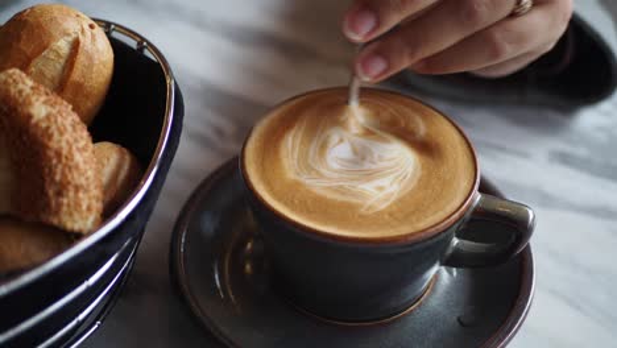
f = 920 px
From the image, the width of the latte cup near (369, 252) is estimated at nine centimetres.
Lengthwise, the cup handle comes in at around four centimetres.
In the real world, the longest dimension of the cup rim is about nine centimetres.
